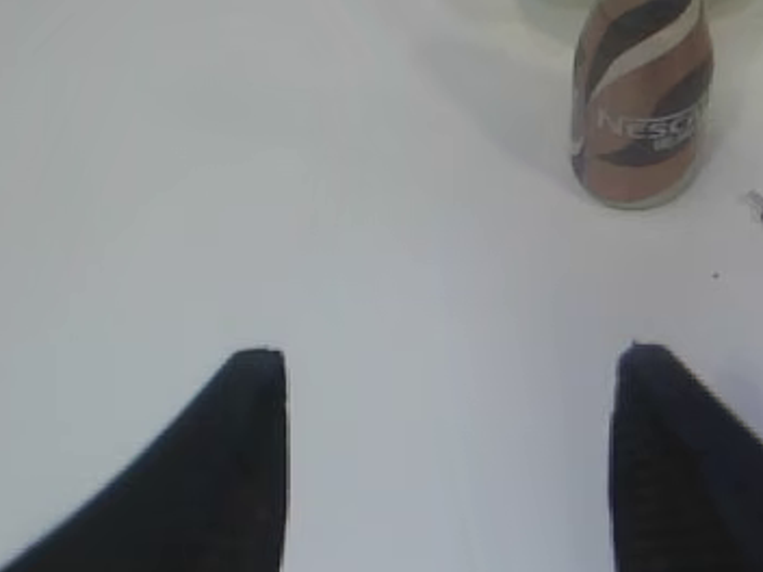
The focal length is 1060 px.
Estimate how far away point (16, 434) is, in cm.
43.6
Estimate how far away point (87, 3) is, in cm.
59.1
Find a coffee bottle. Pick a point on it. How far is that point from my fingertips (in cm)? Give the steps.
Where the fingertips would meet: pixel (449, 423), depth ≈ 12.0 cm
Coffee bottle: pixel (640, 79), depth ≈ 41.1 cm
Forward = object depth - fingertip depth = 41.1 - 12.0 = 29.1 cm
Right of the fingertips ≈ 7.9 cm
Down from the fingertips ≈ -5.6 cm
Straight-line distance = sqrt(forward^2 + right^2 + down^2) = sqrt(29.1^2 + 7.9^2 + (-5.6)^2) = 30.7 cm
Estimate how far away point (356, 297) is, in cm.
46.1
